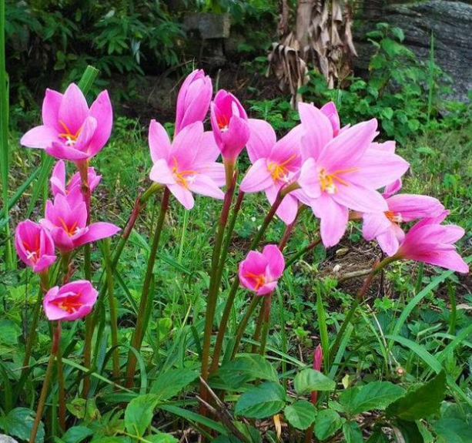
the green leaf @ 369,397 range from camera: 56.1 cm.
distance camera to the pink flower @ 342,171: 52.3 cm.
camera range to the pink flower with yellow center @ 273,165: 54.3 cm.
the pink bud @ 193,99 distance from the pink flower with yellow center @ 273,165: 6.6 cm.
